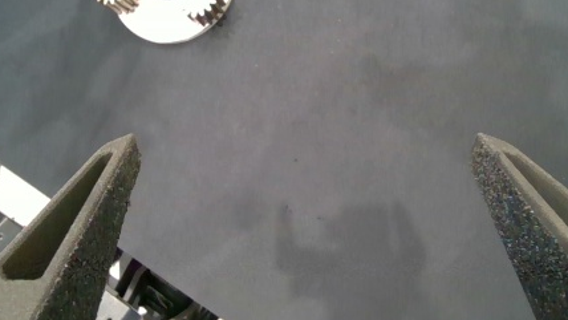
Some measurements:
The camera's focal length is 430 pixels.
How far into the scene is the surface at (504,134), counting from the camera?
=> 37 cm.
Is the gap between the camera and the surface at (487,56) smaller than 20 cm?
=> Nope.
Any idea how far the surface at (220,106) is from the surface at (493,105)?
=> 25 cm.
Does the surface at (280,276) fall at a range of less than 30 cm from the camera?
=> Nope.
